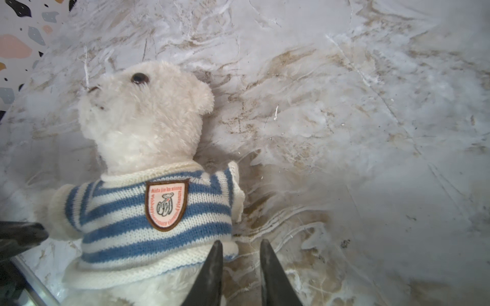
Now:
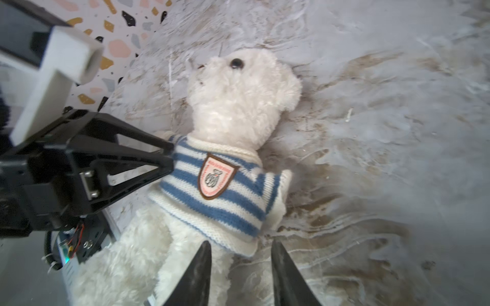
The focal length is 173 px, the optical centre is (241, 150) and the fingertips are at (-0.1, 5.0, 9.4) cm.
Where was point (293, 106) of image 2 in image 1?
[212, 108]
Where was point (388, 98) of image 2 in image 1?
[307, 93]
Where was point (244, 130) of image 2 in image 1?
[175, 144]
